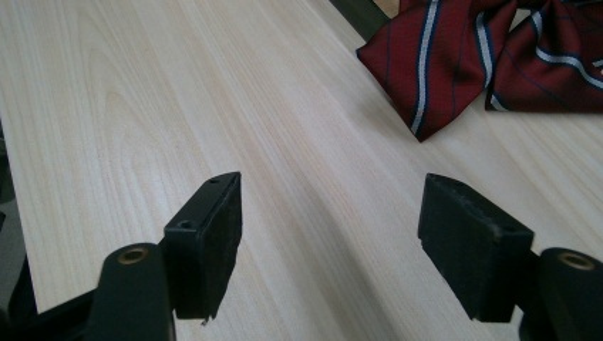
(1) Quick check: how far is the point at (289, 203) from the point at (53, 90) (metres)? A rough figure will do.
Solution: 0.18
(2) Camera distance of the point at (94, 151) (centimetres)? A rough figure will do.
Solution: 19
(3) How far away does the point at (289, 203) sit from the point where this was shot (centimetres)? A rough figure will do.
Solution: 17
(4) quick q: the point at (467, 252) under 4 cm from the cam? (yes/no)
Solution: No
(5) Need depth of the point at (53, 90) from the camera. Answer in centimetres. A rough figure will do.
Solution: 20
